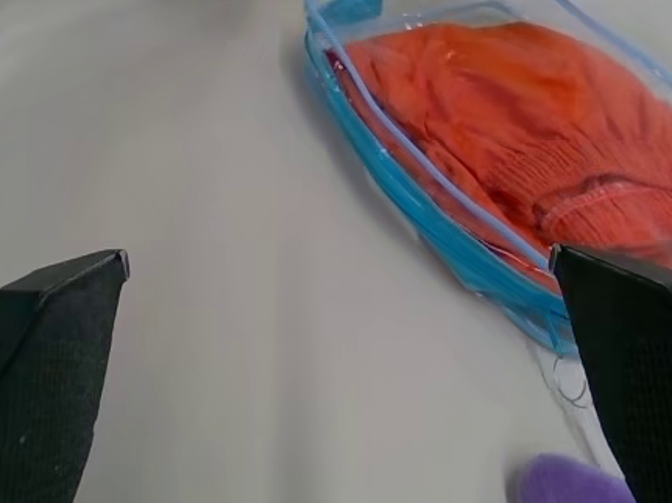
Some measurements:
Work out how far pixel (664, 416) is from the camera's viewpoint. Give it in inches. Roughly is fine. The camera is 3 in from pixel (664, 416).
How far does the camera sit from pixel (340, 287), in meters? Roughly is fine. Maybe 0.28 m.
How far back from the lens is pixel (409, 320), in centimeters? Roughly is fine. 27 cm, roughly.
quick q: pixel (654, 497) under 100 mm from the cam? Yes.
